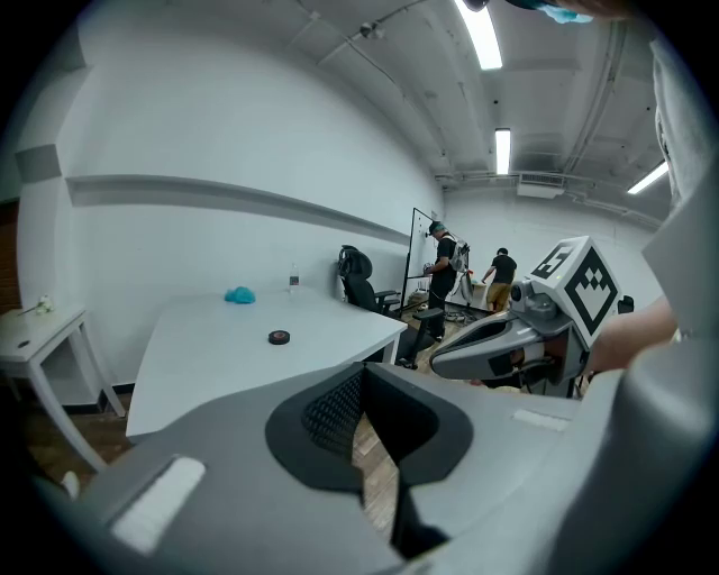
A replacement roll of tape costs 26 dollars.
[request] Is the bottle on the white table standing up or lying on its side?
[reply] The bottle is standing upright.
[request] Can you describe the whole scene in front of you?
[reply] I'm in a white-walled room with long ceiling lights, facing a large white table that holds a dark round object, a crumpled blue item and a bottle. A black office chair stands beside the table, and people are standing further back near a whiteboard on a frame. Another gripper-like device with black-and-white markers is on the right.
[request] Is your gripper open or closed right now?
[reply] It's open.
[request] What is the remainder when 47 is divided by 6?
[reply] The remainder is 5, since 6 times 7 is 42.
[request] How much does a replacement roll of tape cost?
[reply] 26 dollars.
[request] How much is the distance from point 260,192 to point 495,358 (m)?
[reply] 1.48 m
